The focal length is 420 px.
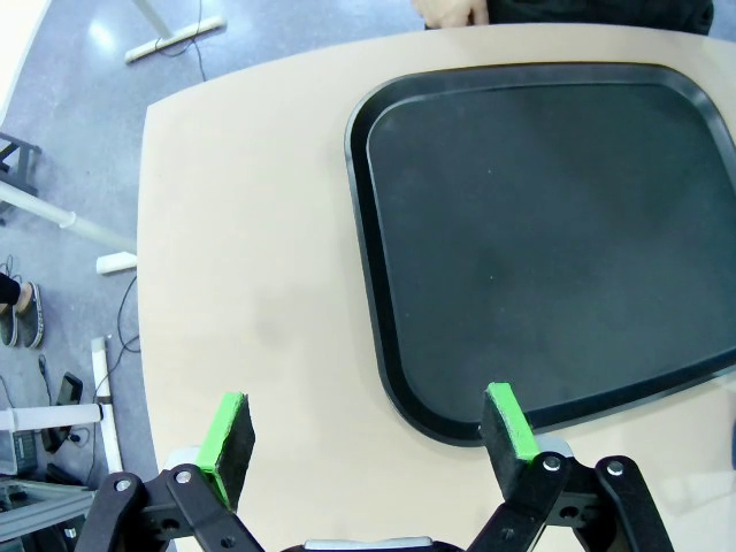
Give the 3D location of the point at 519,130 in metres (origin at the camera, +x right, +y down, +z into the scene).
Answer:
(0.115, -0.116, 0.285)

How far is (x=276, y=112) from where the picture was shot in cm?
31.5

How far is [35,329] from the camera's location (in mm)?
1284

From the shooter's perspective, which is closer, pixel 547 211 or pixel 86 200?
pixel 547 211

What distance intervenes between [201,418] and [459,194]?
0.245 meters

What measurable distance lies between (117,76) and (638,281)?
6.672 ft

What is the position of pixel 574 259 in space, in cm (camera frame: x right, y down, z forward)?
(14.4, -1.7, 26.4)

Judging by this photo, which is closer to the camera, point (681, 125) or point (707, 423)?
point (707, 423)

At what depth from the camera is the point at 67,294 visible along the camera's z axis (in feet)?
4.325

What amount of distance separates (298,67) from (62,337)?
152.6 centimetres

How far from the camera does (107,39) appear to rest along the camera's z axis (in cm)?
155.5

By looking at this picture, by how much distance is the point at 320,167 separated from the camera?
0.301m

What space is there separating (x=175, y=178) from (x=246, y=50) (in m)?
1.378

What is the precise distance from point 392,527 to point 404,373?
109 mm

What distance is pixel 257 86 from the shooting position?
0.323 metres

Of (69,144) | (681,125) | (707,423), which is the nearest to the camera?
(707,423)

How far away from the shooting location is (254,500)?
10.37 inches

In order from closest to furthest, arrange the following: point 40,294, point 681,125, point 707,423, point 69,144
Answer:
point 707,423 < point 681,125 < point 40,294 < point 69,144

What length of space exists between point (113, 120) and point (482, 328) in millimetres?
1789

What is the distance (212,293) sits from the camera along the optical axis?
0.293 meters

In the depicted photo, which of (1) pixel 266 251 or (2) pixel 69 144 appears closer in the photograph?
(1) pixel 266 251

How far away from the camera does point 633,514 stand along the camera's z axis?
0.222 ft

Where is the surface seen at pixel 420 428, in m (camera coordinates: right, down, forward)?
(0.033, 0.089, 0.245)
